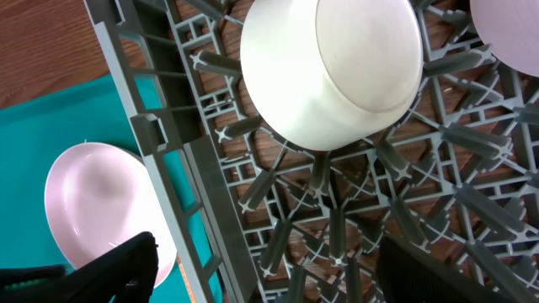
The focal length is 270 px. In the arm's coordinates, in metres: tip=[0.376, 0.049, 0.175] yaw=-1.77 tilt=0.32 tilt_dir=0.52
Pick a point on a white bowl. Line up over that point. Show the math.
White bowl: pixel (332, 50)
Where the gripper would land: (305, 154)
Error right in the picture: about 0.019 m
Error up in the picture: about 0.075 m
Picture right, in the arm's axes = (cos(yaw), sin(yaw)) = (cos(-1.77), sin(-1.77)) = (-0.198, -0.980)
Picture up, in the arm's axes = (-sin(yaw), cos(yaw)) = (0.980, -0.198)
Move = error right * picture right + error up * picture up = 0.019 * (-0.198, -0.980) + 0.075 * (0.980, -0.198) = (0.070, -0.033) m
Target = tip + move = (0.376, 0.049) + (0.070, -0.033) = (0.446, 0.016) m
Distance to move = sqrt(0.070^2 + (-0.033)^2) = 0.077 m
Lined up before the move (within 0.02 m)? 0.077 >= 0.02, so no
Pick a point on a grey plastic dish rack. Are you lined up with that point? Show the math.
Grey plastic dish rack: pixel (139, 21)
Where the gripper would land: (305, 154)
Error right in the picture: about -0.132 m
Error up in the picture: about 0.112 m
Picture right, in the arm's axes = (cos(yaw), sin(yaw)) = (cos(-1.77), sin(-1.77)) = (-0.198, -0.980)
Picture up, in the arm's axes = (-sin(yaw), cos(yaw)) = (0.980, -0.198)
Move = error right * picture right + error up * picture up = -0.132 * (-0.198, -0.980) + 0.112 * (0.980, -0.198) = (0.136, 0.107) m
Target = tip + move = (0.376, 0.049) + (0.136, 0.107) = (0.512, 0.156) m
Distance to move = sqrt(0.136^2 + 0.107^2) = 0.173 m
Lined up (within 0.02 m)? 0.173 >= 0.02, so no
